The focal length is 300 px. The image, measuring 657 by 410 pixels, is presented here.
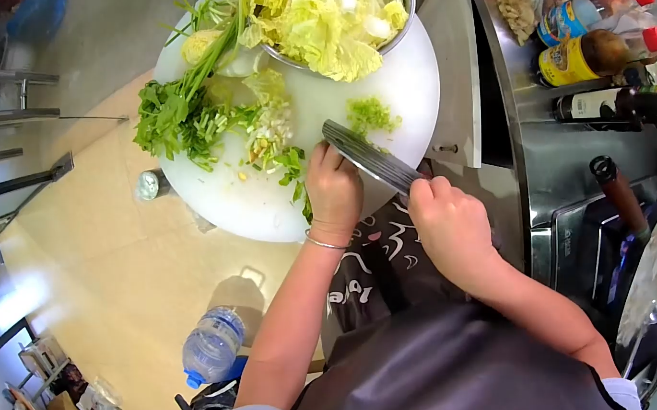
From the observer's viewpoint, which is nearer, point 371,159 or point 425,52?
point 371,159

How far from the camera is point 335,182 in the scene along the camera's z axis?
31.5 cm

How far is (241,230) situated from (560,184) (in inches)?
20.65

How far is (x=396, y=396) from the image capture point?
18.7cm

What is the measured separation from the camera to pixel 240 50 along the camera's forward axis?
29.9 centimetres

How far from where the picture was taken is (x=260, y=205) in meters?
0.400

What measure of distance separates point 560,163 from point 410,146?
281mm

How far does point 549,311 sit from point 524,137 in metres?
0.282

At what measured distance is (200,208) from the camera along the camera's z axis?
403mm

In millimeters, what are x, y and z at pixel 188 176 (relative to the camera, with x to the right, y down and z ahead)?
(-204, -44, 393)

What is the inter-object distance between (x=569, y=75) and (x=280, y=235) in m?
0.483

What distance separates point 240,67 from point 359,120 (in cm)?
16.8

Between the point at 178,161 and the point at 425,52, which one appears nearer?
the point at 425,52

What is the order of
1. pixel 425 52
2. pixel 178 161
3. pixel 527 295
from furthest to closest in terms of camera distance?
pixel 178 161, pixel 425 52, pixel 527 295

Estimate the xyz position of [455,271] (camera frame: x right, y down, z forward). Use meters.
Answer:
(0.121, 0.063, 0.258)

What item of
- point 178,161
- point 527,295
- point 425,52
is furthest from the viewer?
point 178,161

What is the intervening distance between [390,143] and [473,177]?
1.364ft

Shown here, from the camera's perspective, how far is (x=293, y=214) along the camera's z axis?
40.0 centimetres

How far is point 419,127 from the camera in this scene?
36.9 cm

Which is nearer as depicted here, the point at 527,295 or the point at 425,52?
the point at 527,295

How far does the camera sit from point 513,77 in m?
0.370

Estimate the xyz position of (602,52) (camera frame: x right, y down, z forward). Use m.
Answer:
(0.334, -0.209, 0.210)

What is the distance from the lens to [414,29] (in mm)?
342
